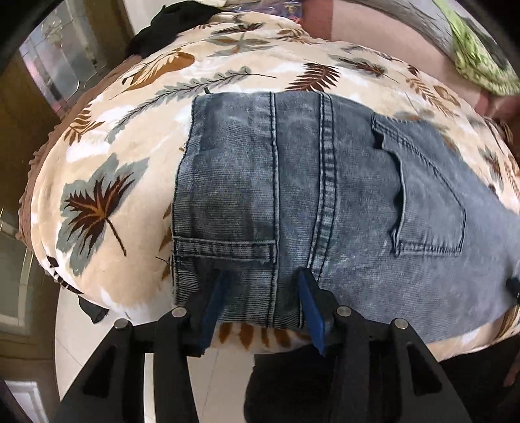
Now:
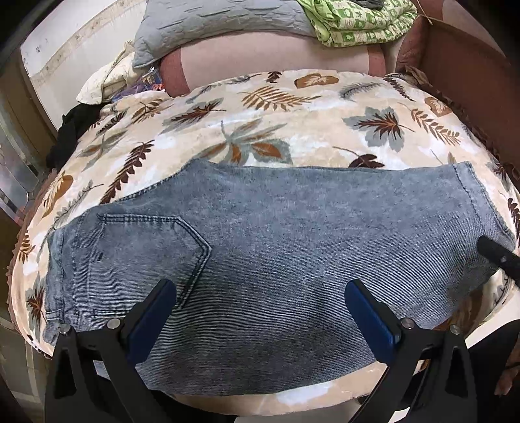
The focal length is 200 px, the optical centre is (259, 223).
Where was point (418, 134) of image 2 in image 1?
[508, 185]
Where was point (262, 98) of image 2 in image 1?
[421, 90]
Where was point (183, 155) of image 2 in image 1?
[385, 103]
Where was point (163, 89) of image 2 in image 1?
[300, 25]
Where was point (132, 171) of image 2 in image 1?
[325, 85]
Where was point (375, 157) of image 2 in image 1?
[495, 189]
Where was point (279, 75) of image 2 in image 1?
[416, 72]
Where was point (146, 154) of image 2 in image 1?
[335, 77]
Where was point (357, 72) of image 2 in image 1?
[468, 103]
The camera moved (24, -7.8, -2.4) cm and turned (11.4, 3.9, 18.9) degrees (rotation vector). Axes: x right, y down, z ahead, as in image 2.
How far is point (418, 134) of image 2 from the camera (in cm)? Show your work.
In image 1: (508, 185)
Lens distortion: too large to triangulate
Depth ~ 26.0 cm
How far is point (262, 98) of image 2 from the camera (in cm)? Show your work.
In image 1: (421, 90)
Lens distortion: too large to triangulate
Depth ~ 37.8 cm
